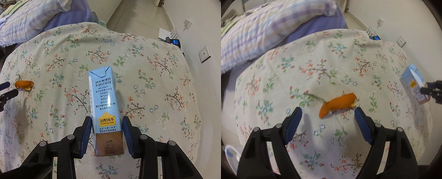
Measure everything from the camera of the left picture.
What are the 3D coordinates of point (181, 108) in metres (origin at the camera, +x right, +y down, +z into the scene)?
(0.167, 0.041, 0.179)

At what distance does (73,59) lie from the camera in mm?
215

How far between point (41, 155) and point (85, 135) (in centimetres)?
4.5

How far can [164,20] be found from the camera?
0.937m

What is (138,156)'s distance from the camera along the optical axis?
0.060m

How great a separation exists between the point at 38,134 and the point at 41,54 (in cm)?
21.3

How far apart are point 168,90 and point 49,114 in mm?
269

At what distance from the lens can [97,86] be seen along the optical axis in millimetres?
123

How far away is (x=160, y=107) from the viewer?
188 millimetres

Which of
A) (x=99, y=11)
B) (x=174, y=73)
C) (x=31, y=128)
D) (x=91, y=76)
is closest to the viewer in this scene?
(x=91, y=76)

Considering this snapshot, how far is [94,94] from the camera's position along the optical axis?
121 millimetres

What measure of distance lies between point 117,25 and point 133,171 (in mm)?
963

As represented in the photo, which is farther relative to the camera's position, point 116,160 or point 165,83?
point 165,83

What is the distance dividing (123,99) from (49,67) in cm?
19.6

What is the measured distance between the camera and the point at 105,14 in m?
0.663

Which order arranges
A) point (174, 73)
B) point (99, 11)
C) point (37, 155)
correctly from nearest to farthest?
1. point (37, 155)
2. point (174, 73)
3. point (99, 11)

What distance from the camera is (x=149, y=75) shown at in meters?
0.211

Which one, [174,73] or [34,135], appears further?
[174,73]

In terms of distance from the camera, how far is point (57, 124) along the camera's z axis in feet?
0.543

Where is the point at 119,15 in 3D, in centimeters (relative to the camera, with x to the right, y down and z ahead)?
(10.9, -80.8, 83.4)

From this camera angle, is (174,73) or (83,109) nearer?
(83,109)

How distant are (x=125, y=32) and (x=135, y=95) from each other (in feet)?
2.399

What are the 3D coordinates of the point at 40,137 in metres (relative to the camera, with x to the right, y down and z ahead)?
(-0.152, 0.103, 0.151)
